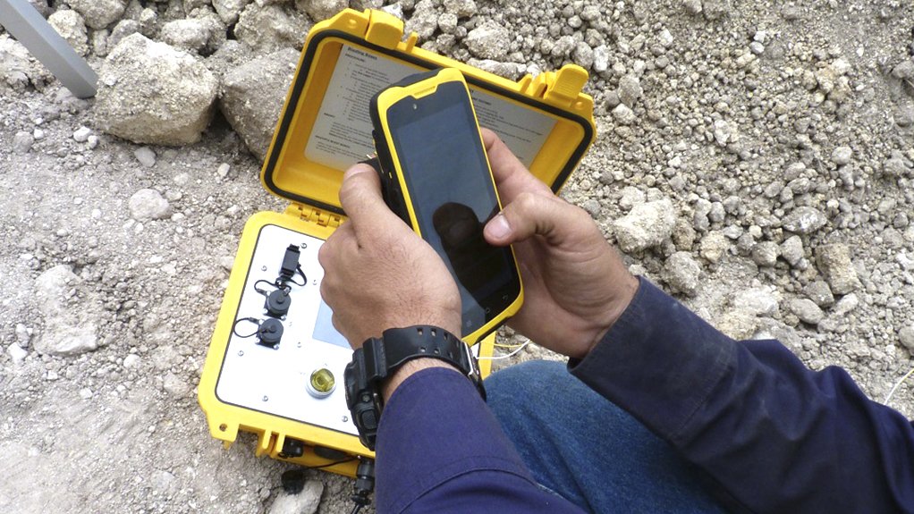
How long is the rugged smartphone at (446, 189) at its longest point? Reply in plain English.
Roughly 7.3 inches at its longest.
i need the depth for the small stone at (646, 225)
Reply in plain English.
It's about 38.5 inches away.
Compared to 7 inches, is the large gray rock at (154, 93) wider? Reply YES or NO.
NO
